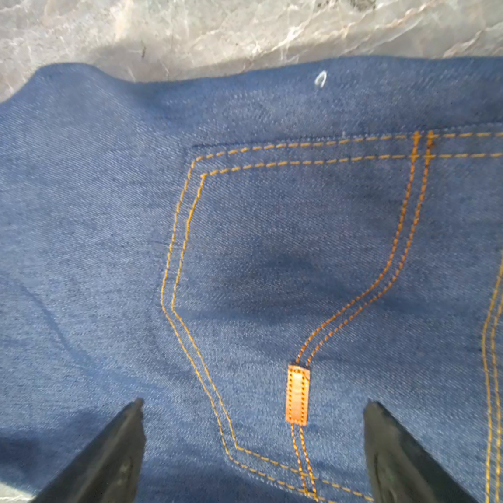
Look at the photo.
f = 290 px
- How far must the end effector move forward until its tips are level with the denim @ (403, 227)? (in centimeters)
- 4.1 centimeters
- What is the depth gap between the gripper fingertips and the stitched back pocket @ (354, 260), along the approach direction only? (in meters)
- 0.042 meters
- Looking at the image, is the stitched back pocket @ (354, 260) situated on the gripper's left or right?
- Right
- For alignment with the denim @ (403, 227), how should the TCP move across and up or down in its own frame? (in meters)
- Right 0.059 meters and up 0.045 meters
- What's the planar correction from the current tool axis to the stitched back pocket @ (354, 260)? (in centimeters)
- Right 4.3 centimeters and up 3.2 centimeters
